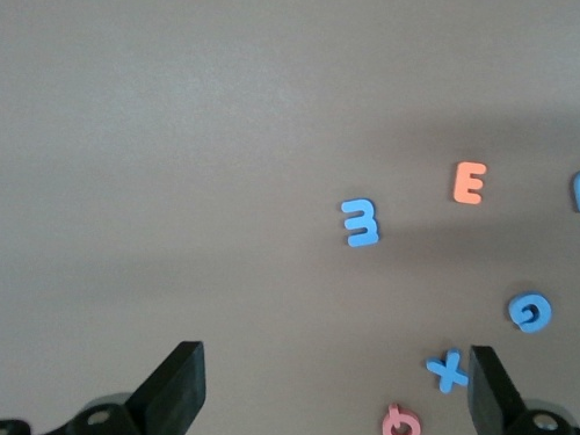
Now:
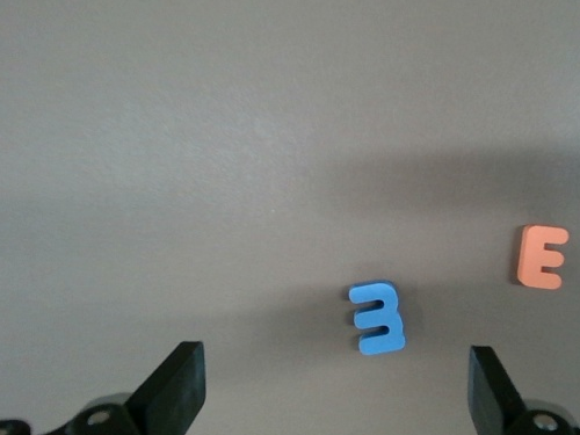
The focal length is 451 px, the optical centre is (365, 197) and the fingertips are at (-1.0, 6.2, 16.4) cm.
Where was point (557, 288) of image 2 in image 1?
[478, 203]
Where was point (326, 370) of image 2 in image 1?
[326, 258]
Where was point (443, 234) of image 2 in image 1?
[405, 168]
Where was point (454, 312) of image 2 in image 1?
[411, 219]
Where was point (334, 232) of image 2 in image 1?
[331, 166]
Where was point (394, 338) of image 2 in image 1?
[371, 235]
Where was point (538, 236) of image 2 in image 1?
[466, 168]
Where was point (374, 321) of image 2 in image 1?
[358, 224]
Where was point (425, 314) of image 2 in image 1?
[392, 220]
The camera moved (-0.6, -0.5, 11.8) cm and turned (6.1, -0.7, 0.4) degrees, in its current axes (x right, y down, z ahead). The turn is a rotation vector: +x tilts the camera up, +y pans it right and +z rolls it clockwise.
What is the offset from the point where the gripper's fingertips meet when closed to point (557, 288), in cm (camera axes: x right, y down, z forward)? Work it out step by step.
Match in image 1: (478, 203)
Lens distortion: small
With the camera's turn undone = (478, 203) rotated by (-6.1, 0.7, -0.4) degrees = (485, 251)
Disparity in x = 485 − 557 = -72 px
Pixels from centre = 485 − 365 = 120 px
Depth = (focal length × move right − pixels from centre × move ahead) ÷ disparity = (451 × (-0.6) − 120 × 11.8) ÷ (-72) = (-270.6 − 1416) ÷ (-72) = -1686.6 ÷ (-72) = 23.4 cm
Right of the camera = (x − centre x) × depth ÷ focal length = (557 − 365) × 23.4 ÷ 451 = 10.0 cm
Down from the camera = (y − centre y) × depth ÷ focal length = (288 − 197) × 23.4 ÷ 451 = 4.7 cm
Offset = (right, down, depth) − fingertips = (10.0, 4.7, 23.4) − (-1.0, 6.2, 16.4) = (11.0, -1.5, 7.0) cm
Between the fingers? no
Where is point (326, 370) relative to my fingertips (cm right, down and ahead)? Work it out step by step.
Match in image 1: (326, 258)
Lens distortion: small
With the camera's turn undone = (326, 258) rotated by (-6.1, 0.7, -0.4) degrees = (331, 308)
Disparity in y = 308 − 370 = -62 px
Pixels from centre = 308 − 197 = 111 px
Depth = (focal length × move down − pixels from centre × move ahead) ÷ disparity = (451 × (-0.5) − 111 × 11.8) ÷ (-62) = (-225.5 − 1309.8) ÷ (-62) = -1535.3 ÷ (-62) = 24.8 cm
Right of the camera = (x − centre x) × depth ÷ focal length = (326 − 365) × 24.8 ÷ 451 = -2.1 cm
Down from the camera = (y − centre y) × depth ÷ focal length = (370 − 197) × 24.8 ÷ 451 = 9.5 cm
Offset = (right, down, depth) − fingertips = (-2.1, 9.5, 24.8) − (-1.0, 6.2, 16.4) = (-1.1, 3.3, 8.4) cm
Between the fingers? no
